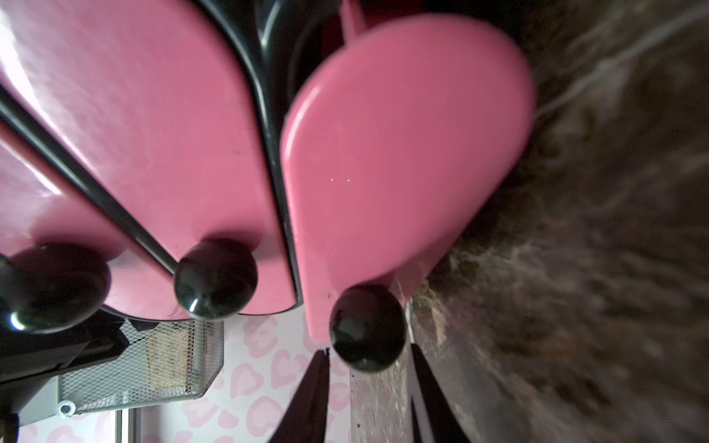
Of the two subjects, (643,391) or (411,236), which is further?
(411,236)

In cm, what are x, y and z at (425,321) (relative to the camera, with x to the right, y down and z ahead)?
(3.8, 4.7, 12.6)

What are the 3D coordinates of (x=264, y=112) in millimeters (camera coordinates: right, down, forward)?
(-21, -25, 61)

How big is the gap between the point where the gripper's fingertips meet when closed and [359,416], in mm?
331

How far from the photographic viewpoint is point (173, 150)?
0.065m

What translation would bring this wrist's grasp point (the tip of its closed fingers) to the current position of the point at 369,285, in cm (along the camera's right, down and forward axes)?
(0.2, -2.9, 0.0)

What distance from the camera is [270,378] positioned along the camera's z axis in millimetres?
487

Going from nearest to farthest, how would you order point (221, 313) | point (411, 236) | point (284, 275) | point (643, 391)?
point (643, 391), point (411, 236), point (221, 313), point (284, 275)

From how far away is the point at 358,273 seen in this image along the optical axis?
0.292ft

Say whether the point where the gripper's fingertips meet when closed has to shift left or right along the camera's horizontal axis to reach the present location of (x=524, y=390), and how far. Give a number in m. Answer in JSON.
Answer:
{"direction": "right", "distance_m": 0.041}

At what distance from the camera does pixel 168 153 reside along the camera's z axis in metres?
0.065

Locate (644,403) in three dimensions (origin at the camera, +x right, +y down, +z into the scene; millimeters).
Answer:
(49, 28, 41)

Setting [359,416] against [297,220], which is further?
[359,416]

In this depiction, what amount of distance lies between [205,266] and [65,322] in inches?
2.13

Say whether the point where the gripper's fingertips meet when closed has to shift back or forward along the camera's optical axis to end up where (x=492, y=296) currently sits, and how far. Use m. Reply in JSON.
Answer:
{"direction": "back", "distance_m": 0.017}

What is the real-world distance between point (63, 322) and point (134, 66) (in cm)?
9.6

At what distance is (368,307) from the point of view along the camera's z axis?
3.46 inches

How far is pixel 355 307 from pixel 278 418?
0.537 metres

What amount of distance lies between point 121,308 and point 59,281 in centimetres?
7.4

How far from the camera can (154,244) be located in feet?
0.325

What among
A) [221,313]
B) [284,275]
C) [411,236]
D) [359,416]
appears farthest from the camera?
[359,416]

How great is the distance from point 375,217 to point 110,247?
0.343 ft

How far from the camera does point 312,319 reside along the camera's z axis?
128 mm

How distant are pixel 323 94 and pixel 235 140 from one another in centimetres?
3.4

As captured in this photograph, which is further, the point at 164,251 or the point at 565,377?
the point at 164,251

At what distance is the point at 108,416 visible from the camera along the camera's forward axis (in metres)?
0.448

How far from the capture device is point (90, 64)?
49 mm
